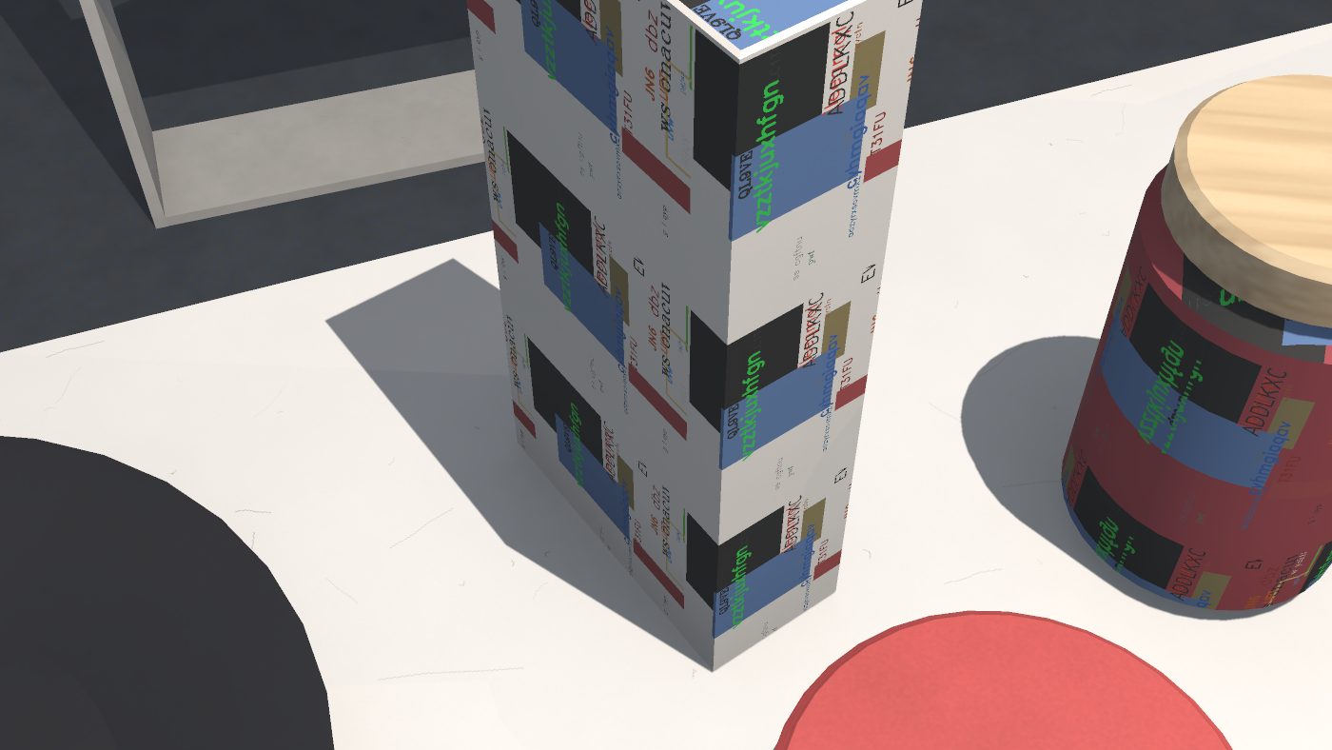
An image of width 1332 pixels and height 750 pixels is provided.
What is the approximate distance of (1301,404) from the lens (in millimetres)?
310

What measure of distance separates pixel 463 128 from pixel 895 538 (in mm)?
1528

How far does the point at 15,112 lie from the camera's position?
1.89m

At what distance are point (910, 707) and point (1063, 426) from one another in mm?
185

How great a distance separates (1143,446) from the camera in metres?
0.34

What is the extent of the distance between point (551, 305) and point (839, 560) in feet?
0.30

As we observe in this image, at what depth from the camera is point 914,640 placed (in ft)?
0.81

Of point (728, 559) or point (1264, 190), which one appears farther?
point (728, 559)

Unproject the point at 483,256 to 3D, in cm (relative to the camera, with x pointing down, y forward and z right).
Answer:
(-3.4, 45.0, -5.2)

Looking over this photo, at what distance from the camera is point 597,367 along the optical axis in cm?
33.3

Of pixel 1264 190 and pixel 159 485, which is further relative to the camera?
pixel 159 485

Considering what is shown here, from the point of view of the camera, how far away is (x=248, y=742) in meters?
0.34

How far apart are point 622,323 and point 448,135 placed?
1.57m

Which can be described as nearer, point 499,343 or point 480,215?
point 499,343

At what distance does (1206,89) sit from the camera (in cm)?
49.8

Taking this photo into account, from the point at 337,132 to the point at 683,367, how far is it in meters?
1.62

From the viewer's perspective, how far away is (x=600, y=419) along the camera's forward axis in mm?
346

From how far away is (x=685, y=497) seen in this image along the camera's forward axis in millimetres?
326

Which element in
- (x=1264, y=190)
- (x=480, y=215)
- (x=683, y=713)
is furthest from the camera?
(x=480, y=215)

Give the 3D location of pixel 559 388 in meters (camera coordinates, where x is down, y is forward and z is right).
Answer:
(0.003, 0.359, -0.024)

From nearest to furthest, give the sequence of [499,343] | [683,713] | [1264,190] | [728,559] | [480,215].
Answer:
[1264,190], [728,559], [683,713], [499,343], [480,215]

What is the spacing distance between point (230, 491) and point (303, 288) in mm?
71

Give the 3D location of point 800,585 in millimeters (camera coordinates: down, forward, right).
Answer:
(48, 360, 31)
